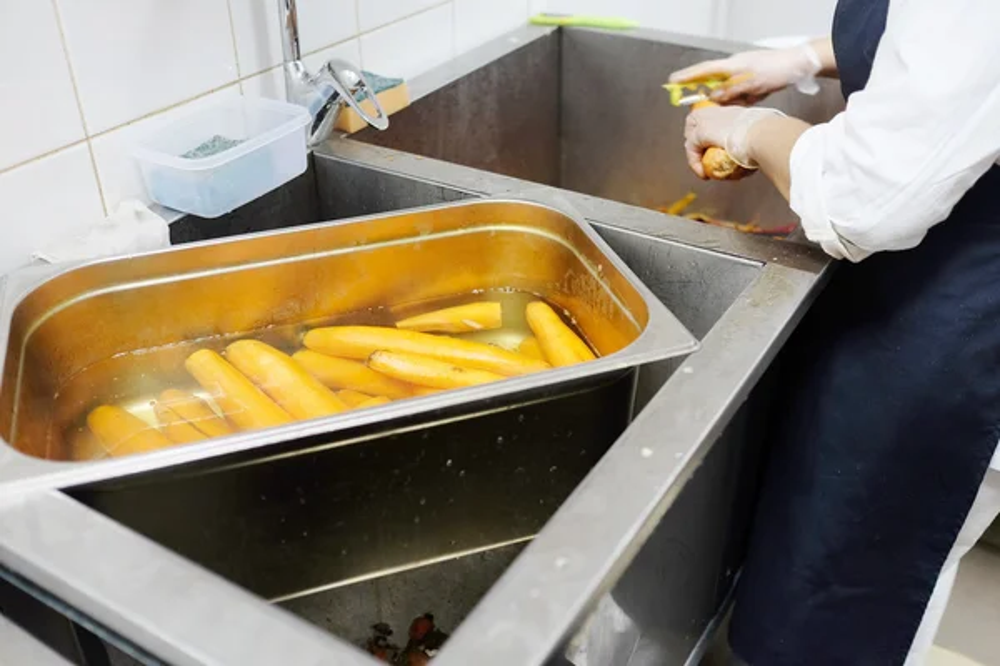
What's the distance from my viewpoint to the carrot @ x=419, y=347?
112.9cm
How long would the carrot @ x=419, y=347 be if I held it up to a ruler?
20.0cm
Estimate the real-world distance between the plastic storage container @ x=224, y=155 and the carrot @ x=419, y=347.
23.5cm
